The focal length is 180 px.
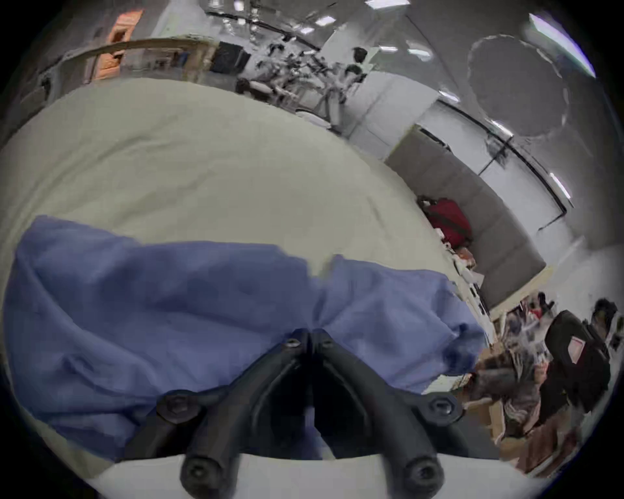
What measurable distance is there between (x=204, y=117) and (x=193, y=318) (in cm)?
39.9

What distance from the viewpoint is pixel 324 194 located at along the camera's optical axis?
30.0cm

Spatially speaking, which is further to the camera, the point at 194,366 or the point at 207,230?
the point at 207,230

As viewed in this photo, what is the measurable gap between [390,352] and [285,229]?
16.0 centimetres

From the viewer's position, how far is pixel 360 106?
271.1cm

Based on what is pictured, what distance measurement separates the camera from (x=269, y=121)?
1.505ft

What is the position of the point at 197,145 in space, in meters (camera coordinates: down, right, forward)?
(-0.152, -0.167, 0.207)

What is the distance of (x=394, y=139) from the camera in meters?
2.25

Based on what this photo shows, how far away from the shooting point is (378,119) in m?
2.43

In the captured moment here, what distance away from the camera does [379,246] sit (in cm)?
29.1

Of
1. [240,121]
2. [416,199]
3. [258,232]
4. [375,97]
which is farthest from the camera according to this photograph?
[375,97]

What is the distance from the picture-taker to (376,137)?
2506 mm

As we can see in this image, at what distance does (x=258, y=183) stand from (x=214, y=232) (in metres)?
0.11

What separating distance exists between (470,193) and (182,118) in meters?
1.10

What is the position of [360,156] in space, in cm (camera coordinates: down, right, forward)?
(-44.0, 22.6, 77.9)

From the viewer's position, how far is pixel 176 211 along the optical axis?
134 mm

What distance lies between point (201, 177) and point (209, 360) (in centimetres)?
18.4

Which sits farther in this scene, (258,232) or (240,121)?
(240,121)

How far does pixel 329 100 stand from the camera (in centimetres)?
188.0

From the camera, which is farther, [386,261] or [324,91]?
[324,91]

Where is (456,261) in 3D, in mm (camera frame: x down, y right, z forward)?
(42, 533, 548)

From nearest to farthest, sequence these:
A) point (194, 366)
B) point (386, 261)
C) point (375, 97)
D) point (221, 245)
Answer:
point (194, 366) → point (221, 245) → point (386, 261) → point (375, 97)

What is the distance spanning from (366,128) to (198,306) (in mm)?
3468
